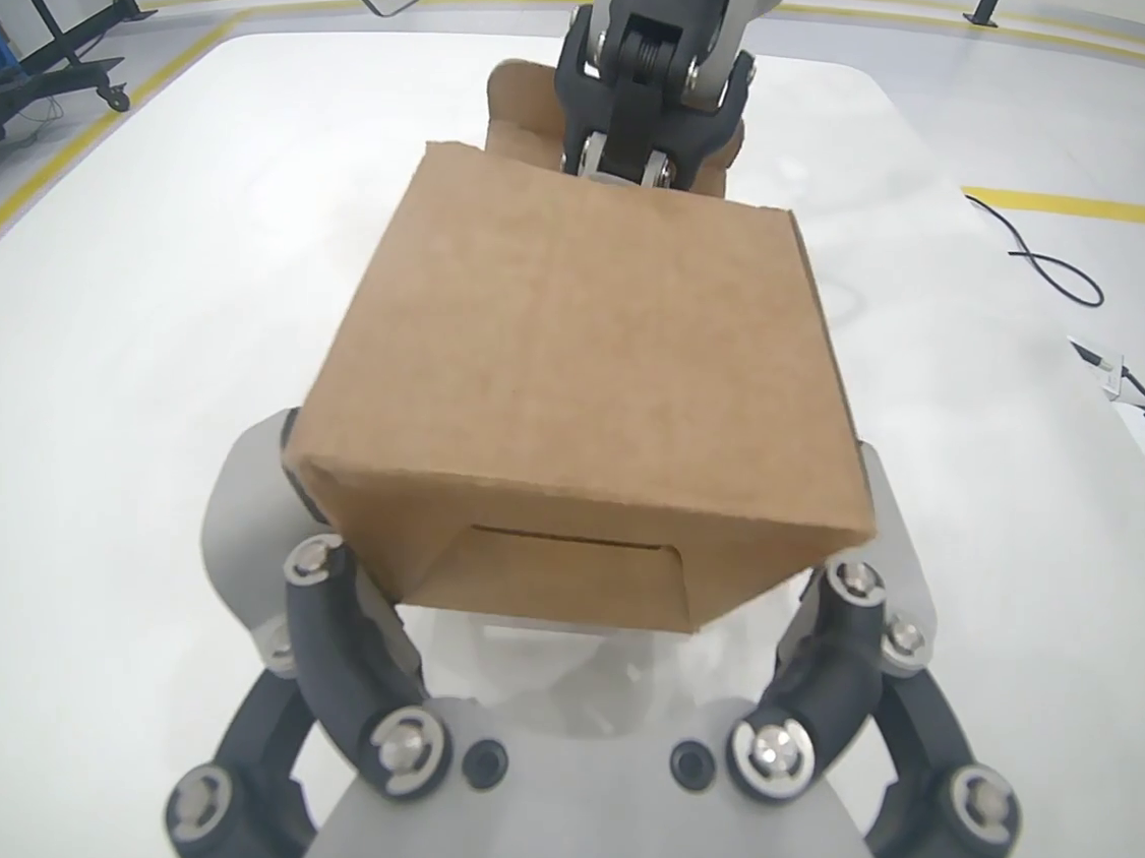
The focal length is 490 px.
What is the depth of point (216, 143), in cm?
31.0
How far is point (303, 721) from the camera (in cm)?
8.0
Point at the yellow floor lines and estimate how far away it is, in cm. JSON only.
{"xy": [1092, 206], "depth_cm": 136.4}
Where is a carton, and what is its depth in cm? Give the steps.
Location: (583, 366)
Edges: (357, 292), (863, 476)
Apparent size = sqrt((863 - 357)**2 + (476 - 292)**2) = 538 px
Actual size ~ 8.4 cm
Distance = focal length * actual size / apparent size = 490 * 8.4 / 538 = 7.7 cm
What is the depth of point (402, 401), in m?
0.07
